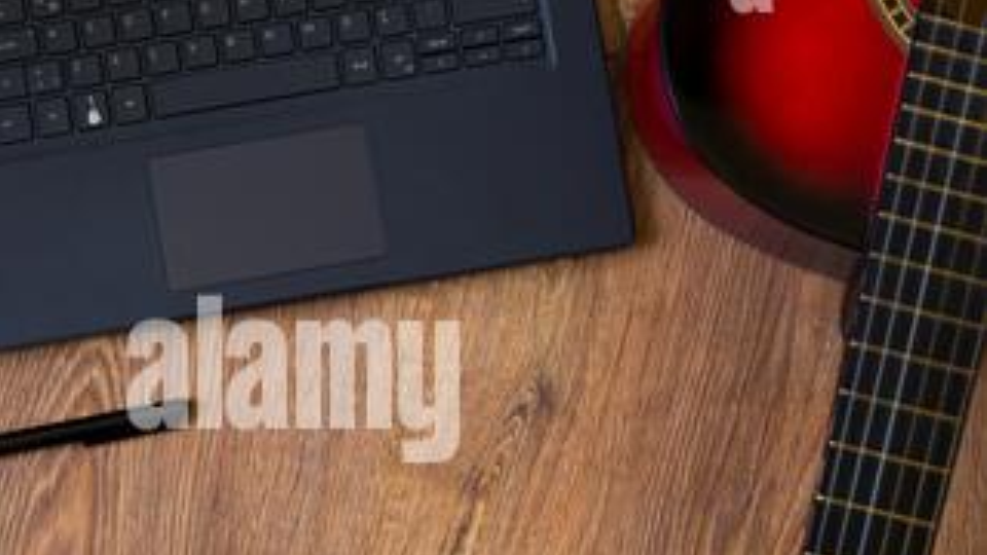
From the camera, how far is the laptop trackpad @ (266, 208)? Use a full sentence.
The image puts the laptop trackpad @ (266, 208) at a depth of 1195 mm.

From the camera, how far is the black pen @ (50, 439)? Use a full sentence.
The image puts the black pen @ (50, 439) at a depth of 1196 mm.

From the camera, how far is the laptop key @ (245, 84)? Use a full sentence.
The image puts the laptop key @ (245, 84) at a depth of 1189 mm.

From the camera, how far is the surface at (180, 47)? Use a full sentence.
The image puts the surface at (180, 47) at a depth of 1188 mm.

